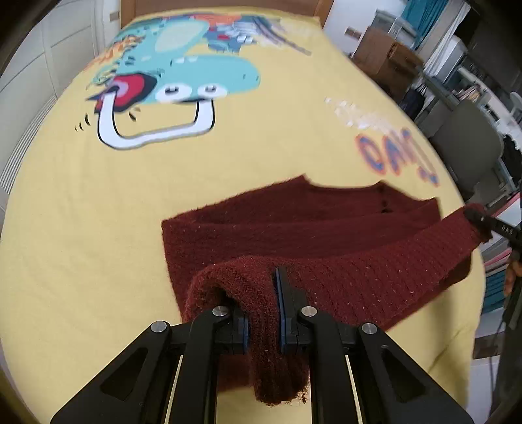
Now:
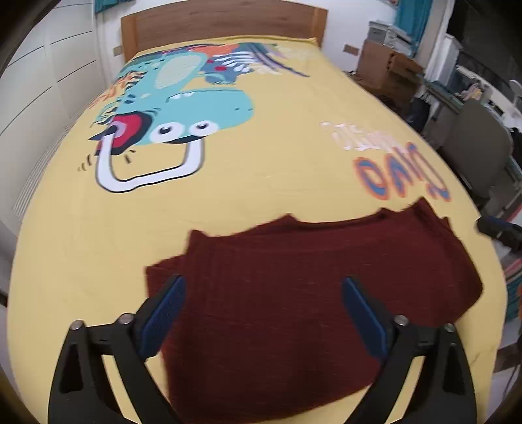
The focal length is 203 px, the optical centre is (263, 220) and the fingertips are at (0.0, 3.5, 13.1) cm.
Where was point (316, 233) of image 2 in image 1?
[324, 196]
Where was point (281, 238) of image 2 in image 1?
[295, 198]
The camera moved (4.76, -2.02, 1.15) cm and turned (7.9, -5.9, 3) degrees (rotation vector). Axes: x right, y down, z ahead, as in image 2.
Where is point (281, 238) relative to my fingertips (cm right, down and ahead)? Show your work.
In image 1: (295, 198)
Lens distortion: small
Corrected for the turn = (295, 198) rotated by (-7.9, 5.9, -3) degrees = (316, 224)
Shift in x = 316 - 281 = 35 px
Pixels from centre = 316 - 263 = 53 px
Depth = (focal length · move right - pixels from centre · move ahead) / shift = (203 · 4.76 - 53 · 1.15) / 35 = (966.28 - 60.95) / 35 = 905.33 / 35 = 25.9 cm
Right of the camera = (x - centre x) · depth / focal length = (281 - 263) · 25.9 / 203 = 2.3 cm
Down from the camera = (y - centre y) · depth / focal length = (238 - 220) · 25.9 / 203 = 2.3 cm
From the fingertips = (right, down, depth) - fingertips = (2.3, 2.3, 25.9) - (0.0, 3.5, 13.1) = (2.3, -1.2, 12.8) cm
Would the fingertips close on that exact spot? no
